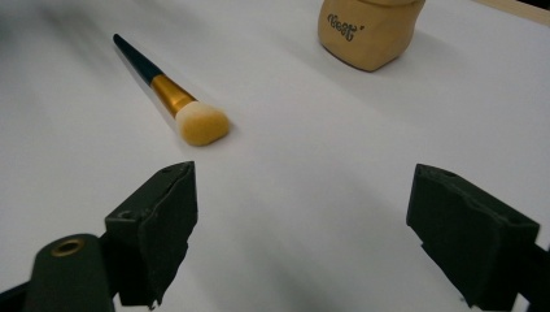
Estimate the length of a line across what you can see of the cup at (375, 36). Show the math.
Physical span ~ 7.9 cm
Edge pixels: (318, 36), (411, 36)
Span in the image = 411 - 318 = 93 px
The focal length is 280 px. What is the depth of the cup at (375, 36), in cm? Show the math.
Distance from the camera = focal length * physical span / span in the image = 280 * 7.9 / 93 = 23.8 cm
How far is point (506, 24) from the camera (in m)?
0.297
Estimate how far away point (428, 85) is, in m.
0.238
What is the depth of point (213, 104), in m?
0.225
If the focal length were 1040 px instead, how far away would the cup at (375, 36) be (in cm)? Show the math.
Distance from the camera = focal length * physical span / span in the image = 1040 * 7.9 / 93 = 88.3 cm
